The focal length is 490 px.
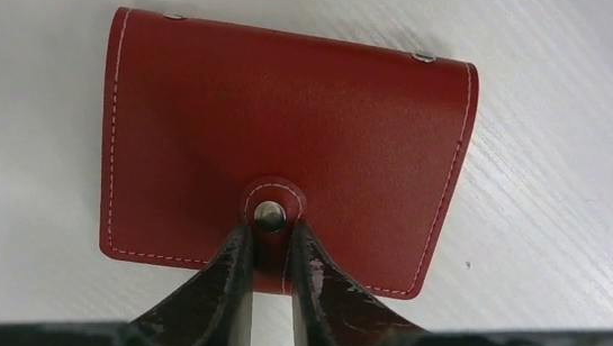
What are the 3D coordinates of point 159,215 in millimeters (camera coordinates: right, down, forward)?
(-43, 12, 140)

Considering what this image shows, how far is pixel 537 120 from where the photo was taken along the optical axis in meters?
0.167

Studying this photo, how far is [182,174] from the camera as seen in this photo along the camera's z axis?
0.137 metres

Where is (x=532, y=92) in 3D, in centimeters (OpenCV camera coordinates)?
(7.5, -2.7, 16.5)

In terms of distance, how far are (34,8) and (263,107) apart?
79 millimetres

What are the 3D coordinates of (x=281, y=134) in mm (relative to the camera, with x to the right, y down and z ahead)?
(-7, -11, 137)

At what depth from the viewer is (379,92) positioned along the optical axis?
0.137 meters

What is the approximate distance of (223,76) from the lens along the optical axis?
132mm

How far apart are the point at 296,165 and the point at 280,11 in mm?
50

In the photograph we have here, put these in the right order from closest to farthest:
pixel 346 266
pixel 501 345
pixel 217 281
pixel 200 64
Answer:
pixel 501 345, pixel 217 281, pixel 200 64, pixel 346 266

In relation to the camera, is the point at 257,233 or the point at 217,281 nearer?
the point at 217,281

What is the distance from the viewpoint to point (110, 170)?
13.5 cm

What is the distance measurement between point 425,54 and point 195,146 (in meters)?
0.079

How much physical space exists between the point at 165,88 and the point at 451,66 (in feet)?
0.266

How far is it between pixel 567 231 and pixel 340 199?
0.089m

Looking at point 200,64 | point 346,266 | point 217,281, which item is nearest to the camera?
point 217,281

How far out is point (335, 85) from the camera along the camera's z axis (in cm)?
13.5

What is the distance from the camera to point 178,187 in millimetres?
138

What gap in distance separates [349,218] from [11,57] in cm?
11.5

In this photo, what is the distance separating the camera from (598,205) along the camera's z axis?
0.575ft

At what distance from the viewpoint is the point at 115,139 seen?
13.3cm

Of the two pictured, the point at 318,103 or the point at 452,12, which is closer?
the point at 318,103

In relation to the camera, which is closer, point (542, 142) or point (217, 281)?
point (217, 281)
